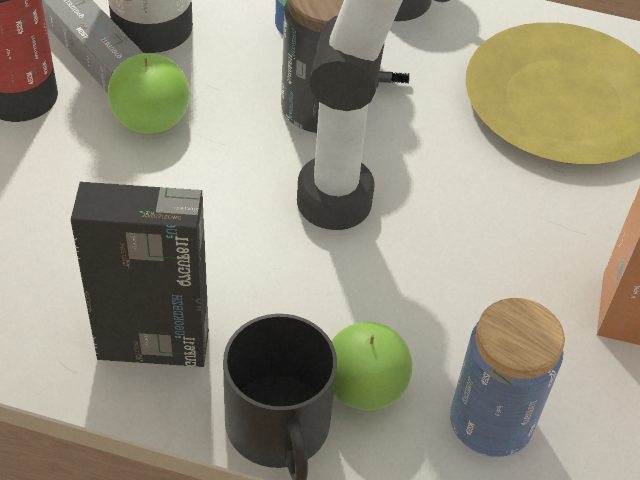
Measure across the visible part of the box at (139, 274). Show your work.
Actual size ~ 9.5 cm
Edge pixels: (81, 277), (205, 271)
Apparent size = sqrt((205 - 81)**2 + (277 - 271)**2) = 124 px
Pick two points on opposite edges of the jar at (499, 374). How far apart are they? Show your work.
Actual size ~ 6.7 cm
Edge pixels: (463, 363), (549, 391)
Apparent size = sqrt((549 - 463)**2 + (391 - 363)**2) = 90 px
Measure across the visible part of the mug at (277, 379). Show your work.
Actual size ~ 12.3 cm
Edge pixels: (267, 466), (285, 314)
Apparent size = sqrt((285 - 267)**2 + (466 - 314)**2) = 153 px
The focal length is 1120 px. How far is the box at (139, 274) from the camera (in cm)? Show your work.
Depth = focal length * actual size / apparent size = 1120 * 9.5 / 124 = 85.8 cm
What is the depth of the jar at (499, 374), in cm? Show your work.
Depth = focal length * actual size / apparent size = 1120 * 6.7 / 90 = 83.4 cm
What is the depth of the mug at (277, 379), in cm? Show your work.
Depth = focal length * actual size / apparent size = 1120 * 12.3 / 153 = 90.0 cm
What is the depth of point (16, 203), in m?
1.055
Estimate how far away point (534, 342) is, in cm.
82.4
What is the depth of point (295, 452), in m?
0.826
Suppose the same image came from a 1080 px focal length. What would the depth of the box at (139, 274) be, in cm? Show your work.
Depth = focal length * actual size / apparent size = 1080 * 9.5 / 124 = 82.7 cm
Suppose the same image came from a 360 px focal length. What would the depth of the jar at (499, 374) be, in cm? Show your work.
Depth = focal length * actual size / apparent size = 360 * 6.7 / 90 = 26.8 cm
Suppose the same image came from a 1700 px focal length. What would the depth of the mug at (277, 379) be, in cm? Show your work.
Depth = focal length * actual size / apparent size = 1700 * 12.3 / 153 = 136.7 cm
